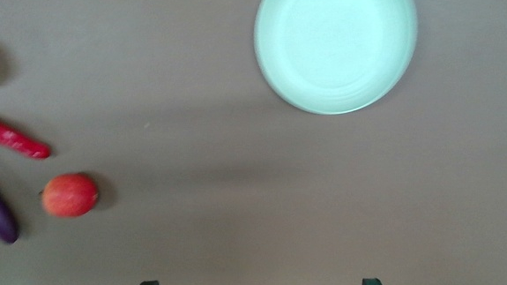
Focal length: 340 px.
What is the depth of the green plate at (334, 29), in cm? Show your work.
Physical size ≈ 23.7 cm
Edge pixels: (254, 31), (417, 31)
Size in the image = 417 - 254 = 163 px
Distance = focal length * physical size / size in the image = 340 * 23.7 / 163 = 49.4 cm
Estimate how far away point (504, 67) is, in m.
0.501
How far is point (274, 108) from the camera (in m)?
0.552
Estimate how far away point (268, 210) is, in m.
0.609
